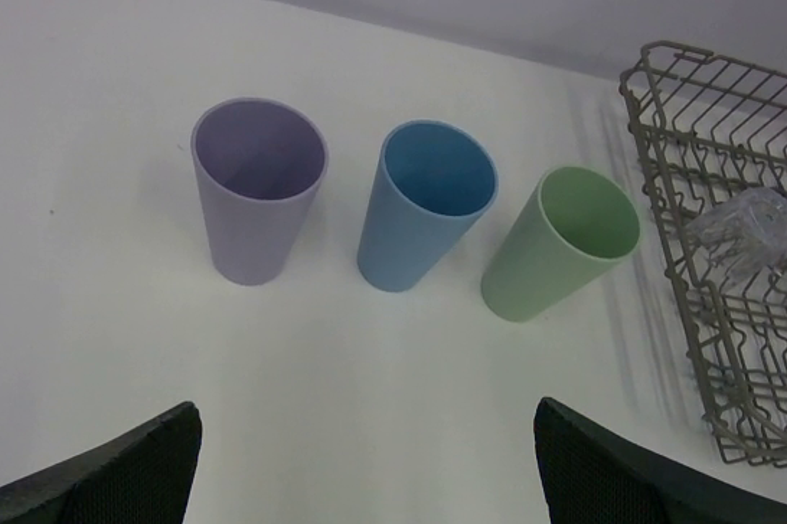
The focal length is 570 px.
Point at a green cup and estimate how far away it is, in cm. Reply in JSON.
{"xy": [577, 228], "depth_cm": 47.0}
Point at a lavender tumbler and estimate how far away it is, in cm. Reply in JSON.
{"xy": [260, 151], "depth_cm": 40.9}
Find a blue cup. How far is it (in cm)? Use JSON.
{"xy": [436, 184], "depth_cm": 45.2}
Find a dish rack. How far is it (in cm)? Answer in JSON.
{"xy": [721, 124], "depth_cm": 71.9}
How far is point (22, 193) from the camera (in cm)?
44.2
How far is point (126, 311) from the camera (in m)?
0.42
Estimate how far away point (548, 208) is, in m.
0.46
